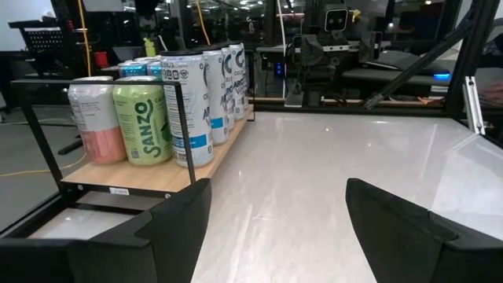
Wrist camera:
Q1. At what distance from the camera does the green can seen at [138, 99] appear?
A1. about 33.2 cm

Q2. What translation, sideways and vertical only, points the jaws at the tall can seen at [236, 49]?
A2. 4.4 cm to the left; 5.9 cm up

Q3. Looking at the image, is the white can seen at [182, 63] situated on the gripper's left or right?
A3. left

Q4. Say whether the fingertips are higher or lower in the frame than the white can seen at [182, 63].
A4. lower

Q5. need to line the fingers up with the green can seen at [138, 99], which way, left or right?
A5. left

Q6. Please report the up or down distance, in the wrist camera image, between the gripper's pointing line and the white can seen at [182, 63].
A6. 4.2 cm up

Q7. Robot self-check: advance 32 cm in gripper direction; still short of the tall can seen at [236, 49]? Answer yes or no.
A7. yes

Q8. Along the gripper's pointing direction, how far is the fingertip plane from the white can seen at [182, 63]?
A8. about 22.6 cm

